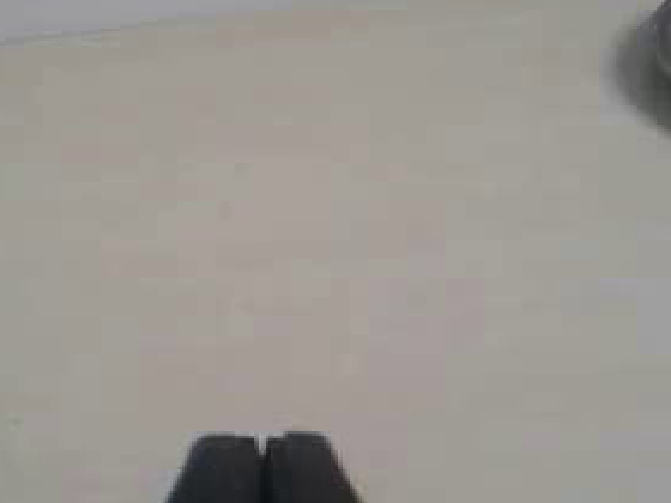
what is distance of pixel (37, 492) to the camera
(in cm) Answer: 37.5 cm
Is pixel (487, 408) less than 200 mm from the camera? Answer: no
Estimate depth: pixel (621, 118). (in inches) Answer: 21.7 in
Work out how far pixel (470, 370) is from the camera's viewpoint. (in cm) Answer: 41.3 cm
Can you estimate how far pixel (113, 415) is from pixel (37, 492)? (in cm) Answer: 3.9 cm
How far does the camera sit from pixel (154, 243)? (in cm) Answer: 48.4 cm
